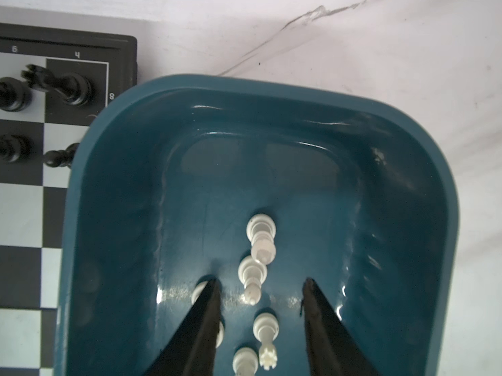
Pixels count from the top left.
Q: nearest to the jaws — the tiny black pawn seen at 56,158 or the blue tray seen at 201,151?
A: blue tray
